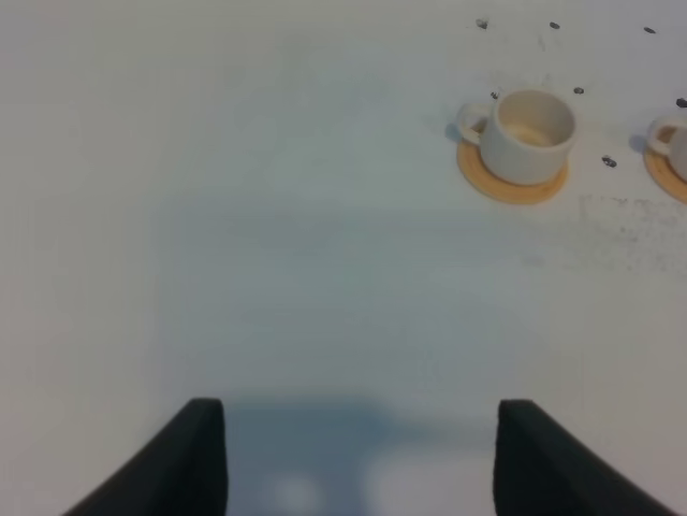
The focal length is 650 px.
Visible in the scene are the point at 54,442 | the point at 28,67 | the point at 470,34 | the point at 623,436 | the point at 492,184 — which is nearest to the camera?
the point at 54,442

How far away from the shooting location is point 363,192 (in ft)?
1.364

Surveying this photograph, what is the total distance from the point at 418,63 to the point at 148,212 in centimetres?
23.0

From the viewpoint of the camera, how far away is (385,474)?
1.032 feet

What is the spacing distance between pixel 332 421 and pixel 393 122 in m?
0.221

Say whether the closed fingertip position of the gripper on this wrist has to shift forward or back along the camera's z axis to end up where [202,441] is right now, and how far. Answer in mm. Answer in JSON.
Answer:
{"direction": "back", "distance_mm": 23}

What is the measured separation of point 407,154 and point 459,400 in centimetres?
17.5

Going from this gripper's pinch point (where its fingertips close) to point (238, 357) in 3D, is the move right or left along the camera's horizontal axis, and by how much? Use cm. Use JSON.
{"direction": "left", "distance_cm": 6.2}

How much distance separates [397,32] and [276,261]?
234 mm

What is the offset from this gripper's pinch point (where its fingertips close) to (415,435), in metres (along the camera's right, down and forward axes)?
(0.030, 0.057, 0.203)

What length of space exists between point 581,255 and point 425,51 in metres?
0.203

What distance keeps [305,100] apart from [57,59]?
17.8 centimetres

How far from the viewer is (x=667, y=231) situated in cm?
41.5

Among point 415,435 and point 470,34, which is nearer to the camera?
point 415,435

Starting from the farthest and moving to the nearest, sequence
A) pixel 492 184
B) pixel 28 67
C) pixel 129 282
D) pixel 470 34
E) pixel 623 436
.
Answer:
1. pixel 470 34
2. pixel 28 67
3. pixel 492 184
4. pixel 129 282
5. pixel 623 436

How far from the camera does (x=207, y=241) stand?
38.5cm

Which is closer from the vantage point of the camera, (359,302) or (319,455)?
(319,455)

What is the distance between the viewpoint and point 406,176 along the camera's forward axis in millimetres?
426

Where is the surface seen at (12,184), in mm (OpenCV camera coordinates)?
(-205, -47, 399)

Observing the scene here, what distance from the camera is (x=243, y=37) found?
1.616 ft

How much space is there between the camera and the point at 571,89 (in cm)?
48.6

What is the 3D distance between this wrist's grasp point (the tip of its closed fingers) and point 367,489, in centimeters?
20.2

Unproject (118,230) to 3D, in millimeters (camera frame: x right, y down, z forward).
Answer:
(-136, -19, 385)

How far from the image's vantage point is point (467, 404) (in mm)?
338

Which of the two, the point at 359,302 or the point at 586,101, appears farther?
the point at 586,101

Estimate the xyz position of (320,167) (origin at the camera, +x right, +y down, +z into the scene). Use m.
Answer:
(-0.019, -0.062, 0.425)

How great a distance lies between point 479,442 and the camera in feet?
1.071
